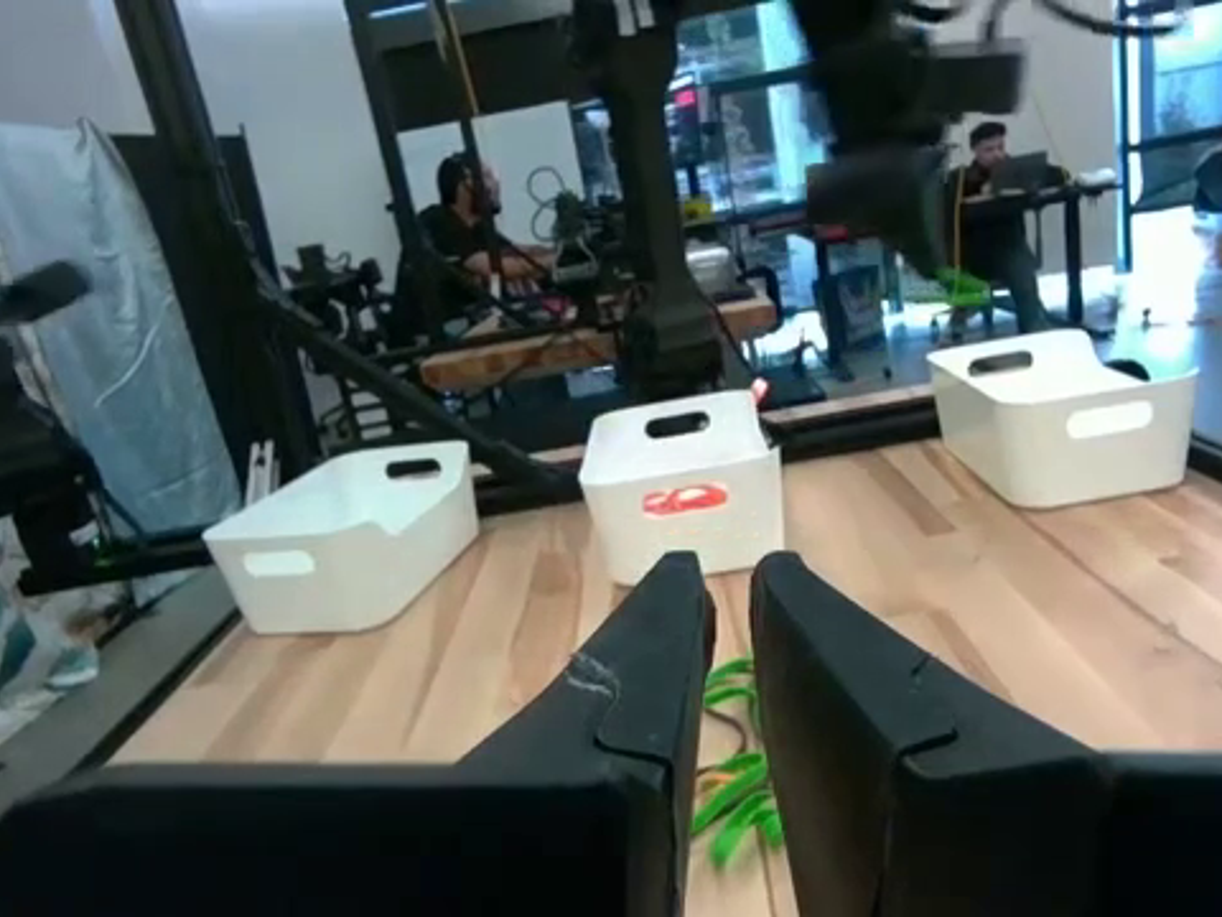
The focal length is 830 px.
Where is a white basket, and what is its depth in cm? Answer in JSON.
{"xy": [339, 546], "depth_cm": 56.7}
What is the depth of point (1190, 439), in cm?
60.7
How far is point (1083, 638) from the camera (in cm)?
42.7
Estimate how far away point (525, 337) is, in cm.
181.8
